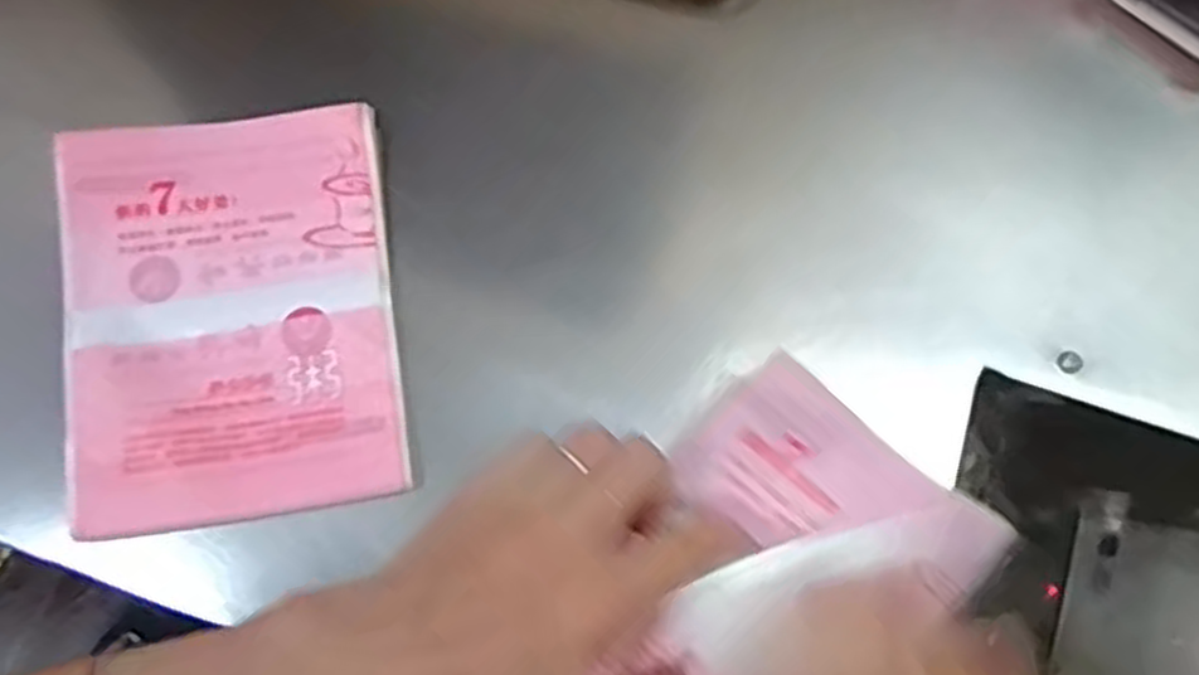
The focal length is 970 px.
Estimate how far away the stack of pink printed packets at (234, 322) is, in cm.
38.3
